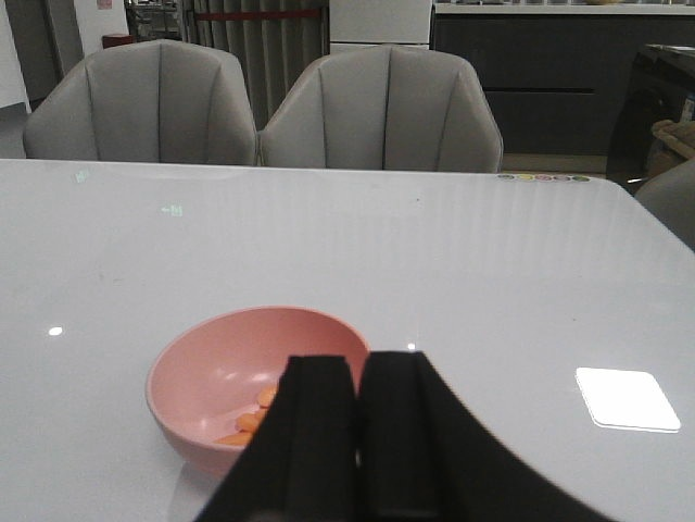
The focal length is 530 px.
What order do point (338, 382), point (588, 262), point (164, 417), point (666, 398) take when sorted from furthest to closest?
point (588, 262) > point (666, 398) > point (164, 417) > point (338, 382)

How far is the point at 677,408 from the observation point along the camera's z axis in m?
0.389

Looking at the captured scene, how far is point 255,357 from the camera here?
0.392 m

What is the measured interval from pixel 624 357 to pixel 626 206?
37.8 centimetres

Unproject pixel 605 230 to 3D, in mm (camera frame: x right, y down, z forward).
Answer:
(329, -24, 676)

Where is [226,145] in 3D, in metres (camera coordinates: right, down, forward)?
(-0.243, -0.215, 1.112)

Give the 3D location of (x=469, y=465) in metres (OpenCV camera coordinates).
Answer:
(0.017, 0.030, 0.074)

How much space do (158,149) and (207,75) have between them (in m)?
0.206

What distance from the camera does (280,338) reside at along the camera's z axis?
39.4cm

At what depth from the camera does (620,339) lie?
464mm

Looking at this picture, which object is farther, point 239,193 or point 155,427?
point 239,193

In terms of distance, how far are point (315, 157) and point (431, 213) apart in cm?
47.3

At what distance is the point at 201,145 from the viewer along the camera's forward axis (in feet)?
3.822

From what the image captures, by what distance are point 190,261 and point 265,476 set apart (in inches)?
21.20

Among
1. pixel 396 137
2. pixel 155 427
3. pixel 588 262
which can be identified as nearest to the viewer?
pixel 155 427

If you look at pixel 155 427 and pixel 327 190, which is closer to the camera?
pixel 155 427

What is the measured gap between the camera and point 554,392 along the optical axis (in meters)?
0.402

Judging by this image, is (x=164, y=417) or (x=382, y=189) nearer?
(x=164, y=417)

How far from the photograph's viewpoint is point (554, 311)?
1.650 feet

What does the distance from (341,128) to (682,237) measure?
66.8cm

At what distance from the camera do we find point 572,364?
1.419ft

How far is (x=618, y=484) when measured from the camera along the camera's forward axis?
32.9 centimetres

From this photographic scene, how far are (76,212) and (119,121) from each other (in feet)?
1.726
